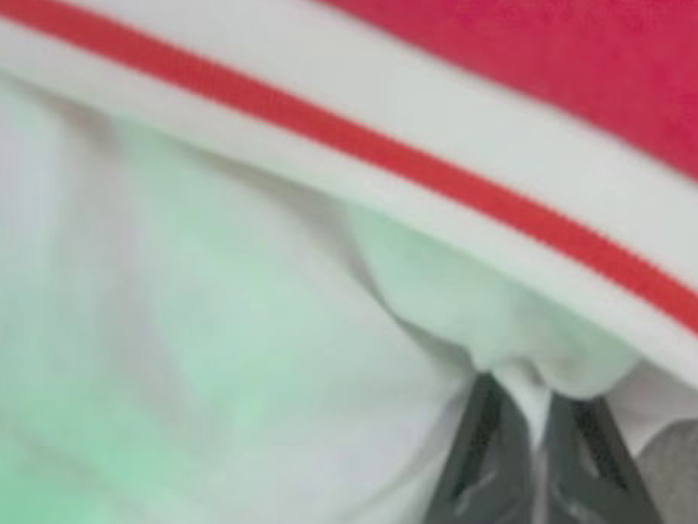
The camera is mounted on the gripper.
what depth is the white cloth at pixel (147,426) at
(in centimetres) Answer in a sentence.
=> Seen from the camera, the white cloth at pixel (147,426) lies at a depth of 9.4 centimeters.
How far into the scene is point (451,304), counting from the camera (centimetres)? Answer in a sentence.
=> Point (451,304) appears at a camera distance of 9.0 centimeters.
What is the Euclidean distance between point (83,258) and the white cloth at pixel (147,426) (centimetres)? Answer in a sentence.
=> The distance from point (83,258) to the white cloth at pixel (147,426) is 2.2 centimeters.
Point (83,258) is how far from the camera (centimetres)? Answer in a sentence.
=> The range from the camera to point (83,258) is 10.0 centimeters.
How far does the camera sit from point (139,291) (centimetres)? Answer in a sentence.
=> From the lens, point (139,291) is about 9.9 centimeters away.
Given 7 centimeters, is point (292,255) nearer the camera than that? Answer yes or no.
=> No
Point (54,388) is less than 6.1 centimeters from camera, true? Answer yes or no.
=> No
